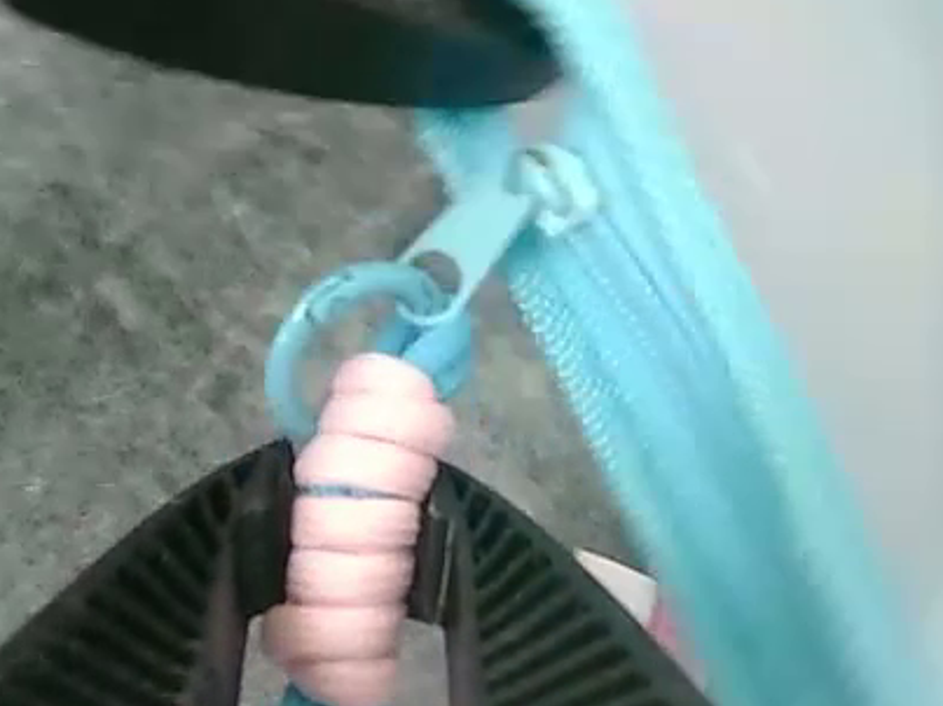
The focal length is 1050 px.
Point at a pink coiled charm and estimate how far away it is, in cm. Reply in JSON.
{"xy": [347, 524], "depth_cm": 12.4}
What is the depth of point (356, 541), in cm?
12.4
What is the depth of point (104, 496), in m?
0.226
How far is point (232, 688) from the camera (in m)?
0.107
